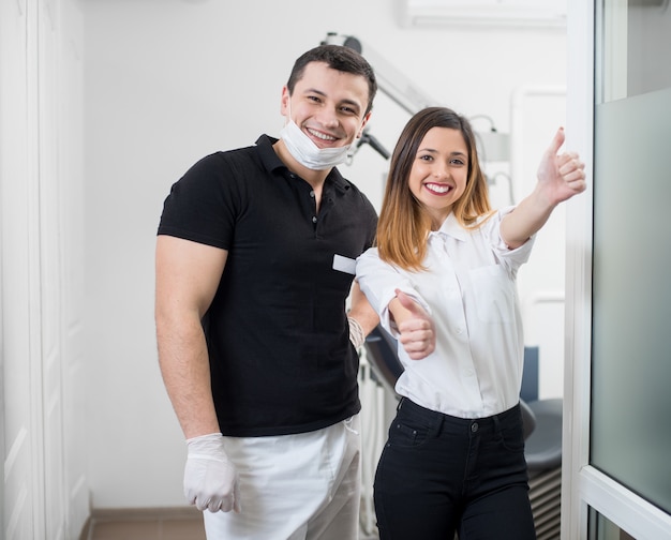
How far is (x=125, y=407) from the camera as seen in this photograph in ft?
10.3

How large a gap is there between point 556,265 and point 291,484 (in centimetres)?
231

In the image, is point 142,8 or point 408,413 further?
point 142,8

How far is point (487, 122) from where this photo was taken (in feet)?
11.0

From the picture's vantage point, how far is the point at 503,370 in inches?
55.0

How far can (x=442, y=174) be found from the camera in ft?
4.71

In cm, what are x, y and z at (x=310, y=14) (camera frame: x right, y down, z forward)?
(-12, -117, 318)

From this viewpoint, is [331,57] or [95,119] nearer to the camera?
[331,57]

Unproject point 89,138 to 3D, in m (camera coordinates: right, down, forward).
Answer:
(-1.09, -0.58, 3.07)

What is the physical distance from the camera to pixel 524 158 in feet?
11.0

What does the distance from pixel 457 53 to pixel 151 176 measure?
1.54m

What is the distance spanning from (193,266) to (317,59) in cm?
55

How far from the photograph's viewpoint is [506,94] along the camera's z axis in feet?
10.9

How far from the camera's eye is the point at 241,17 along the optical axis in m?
3.14

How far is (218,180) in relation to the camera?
1448mm

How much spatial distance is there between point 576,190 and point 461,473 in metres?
0.58

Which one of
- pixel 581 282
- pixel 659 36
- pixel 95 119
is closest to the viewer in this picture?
pixel 659 36

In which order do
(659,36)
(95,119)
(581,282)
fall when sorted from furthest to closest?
(95,119) > (581,282) > (659,36)

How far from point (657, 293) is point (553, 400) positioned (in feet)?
5.97

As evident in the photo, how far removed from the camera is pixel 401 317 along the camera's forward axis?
131 cm

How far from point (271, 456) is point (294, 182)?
1.98 ft

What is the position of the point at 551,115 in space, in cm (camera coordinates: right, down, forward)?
(105, -76, 338)

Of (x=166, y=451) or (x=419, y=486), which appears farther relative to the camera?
(x=166, y=451)
